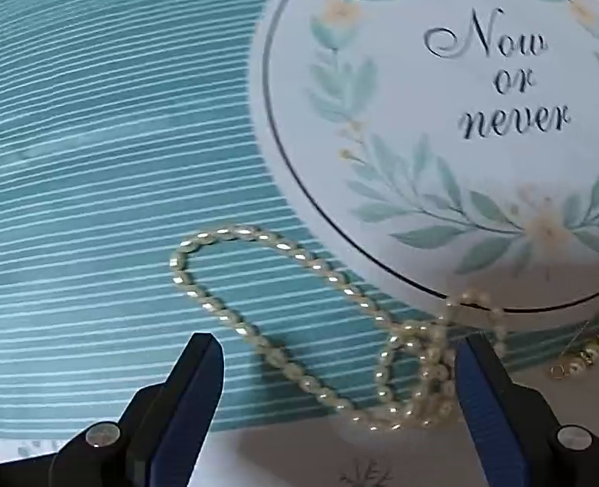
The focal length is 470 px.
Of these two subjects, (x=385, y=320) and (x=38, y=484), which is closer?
(x=38, y=484)

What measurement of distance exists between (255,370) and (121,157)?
0.091m

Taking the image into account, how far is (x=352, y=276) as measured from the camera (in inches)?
6.03

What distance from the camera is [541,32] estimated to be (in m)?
0.178

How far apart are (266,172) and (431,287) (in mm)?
69

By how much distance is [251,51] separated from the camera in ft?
0.574

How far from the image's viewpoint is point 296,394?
0.473 ft

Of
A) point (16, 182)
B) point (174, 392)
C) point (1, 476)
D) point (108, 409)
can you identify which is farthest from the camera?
point (16, 182)

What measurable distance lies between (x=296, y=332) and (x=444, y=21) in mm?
141

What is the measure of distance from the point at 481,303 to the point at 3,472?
0.476 feet

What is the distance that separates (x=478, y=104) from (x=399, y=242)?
0.214 feet

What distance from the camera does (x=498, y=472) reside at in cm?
7.9

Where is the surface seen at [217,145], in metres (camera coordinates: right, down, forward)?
(-0.030, -0.035, 0.165)

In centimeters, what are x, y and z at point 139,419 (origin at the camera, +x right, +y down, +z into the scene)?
(-3.2, 3.4, 8.5)

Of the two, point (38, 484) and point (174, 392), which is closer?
point (38, 484)

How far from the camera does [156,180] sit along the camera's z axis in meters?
0.162

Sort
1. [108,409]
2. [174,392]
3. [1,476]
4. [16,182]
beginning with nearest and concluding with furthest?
1. [1,476]
2. [174,392]
3. [108,409]
4. [16,182]

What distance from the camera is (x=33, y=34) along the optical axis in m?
0.182

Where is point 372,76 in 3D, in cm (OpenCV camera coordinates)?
(2.7, -6.4, 17.1)

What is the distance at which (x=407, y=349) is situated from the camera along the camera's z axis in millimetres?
146

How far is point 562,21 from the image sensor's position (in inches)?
7.11

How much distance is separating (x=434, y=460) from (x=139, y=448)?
0.101 meters

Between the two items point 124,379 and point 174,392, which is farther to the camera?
point 124,379
